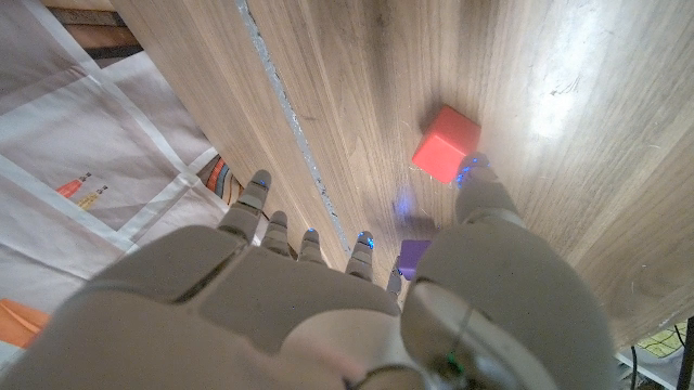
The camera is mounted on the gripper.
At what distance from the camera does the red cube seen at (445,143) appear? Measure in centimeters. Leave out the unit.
20.1
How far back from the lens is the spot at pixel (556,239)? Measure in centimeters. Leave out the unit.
26.7
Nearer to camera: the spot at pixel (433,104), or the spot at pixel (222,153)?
spot at pixel (433,104)
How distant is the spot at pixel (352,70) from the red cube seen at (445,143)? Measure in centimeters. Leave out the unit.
11.4
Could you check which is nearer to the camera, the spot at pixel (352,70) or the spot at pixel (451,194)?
spot at pixel (352,70)
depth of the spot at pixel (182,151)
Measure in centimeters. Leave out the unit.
46.1
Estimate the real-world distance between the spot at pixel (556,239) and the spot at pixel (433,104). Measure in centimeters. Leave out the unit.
19.7
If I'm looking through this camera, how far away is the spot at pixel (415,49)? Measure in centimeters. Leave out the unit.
20.0
